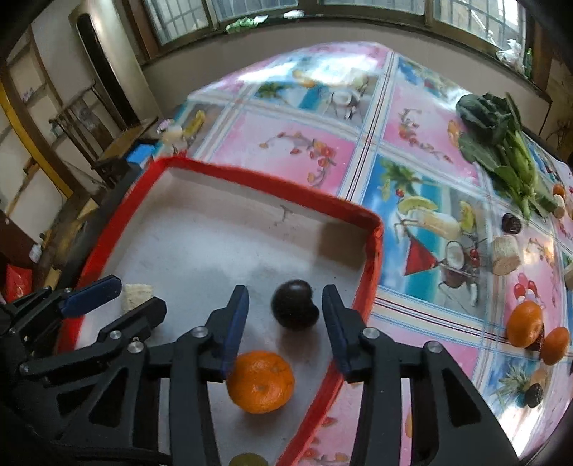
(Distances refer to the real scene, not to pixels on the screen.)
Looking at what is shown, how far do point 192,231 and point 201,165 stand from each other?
0.052 metres

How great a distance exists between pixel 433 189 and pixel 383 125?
0.083m

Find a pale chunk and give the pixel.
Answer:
(505, 254)

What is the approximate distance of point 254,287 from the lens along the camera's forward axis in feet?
0.445

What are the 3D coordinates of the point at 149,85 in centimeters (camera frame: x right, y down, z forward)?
(-105.5, -118.1, 118.4)

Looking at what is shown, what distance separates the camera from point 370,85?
20.3 cm

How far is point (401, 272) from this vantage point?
131 mm

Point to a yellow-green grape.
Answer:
(247, 459)

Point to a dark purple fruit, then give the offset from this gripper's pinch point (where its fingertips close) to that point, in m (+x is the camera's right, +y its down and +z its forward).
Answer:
(294,309), offset (0.004, 0.000, -0.023)

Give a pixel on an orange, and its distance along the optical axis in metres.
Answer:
(261,381), 0.084 metres

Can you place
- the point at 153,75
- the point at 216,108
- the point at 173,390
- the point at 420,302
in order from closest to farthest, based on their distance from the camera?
the point at 173,390 < the point at 420,302 < the point at 216,108 < the point at 153,75

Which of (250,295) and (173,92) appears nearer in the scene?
(250,295)

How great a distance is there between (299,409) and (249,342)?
0.167ft

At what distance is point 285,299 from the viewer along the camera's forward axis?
10.8 cm

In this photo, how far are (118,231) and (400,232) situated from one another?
0.227m

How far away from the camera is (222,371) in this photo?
0.061 meters

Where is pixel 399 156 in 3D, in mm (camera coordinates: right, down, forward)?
(109, -75, 178)

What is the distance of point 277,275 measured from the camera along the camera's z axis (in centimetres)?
13.8

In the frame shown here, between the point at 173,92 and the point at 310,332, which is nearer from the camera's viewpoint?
the point at 310,332

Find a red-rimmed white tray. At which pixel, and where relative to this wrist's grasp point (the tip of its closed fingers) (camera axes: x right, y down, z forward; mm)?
(250, 179), offset (-24, -76, 20)

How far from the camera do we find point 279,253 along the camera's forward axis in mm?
145

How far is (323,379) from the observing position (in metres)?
0.099
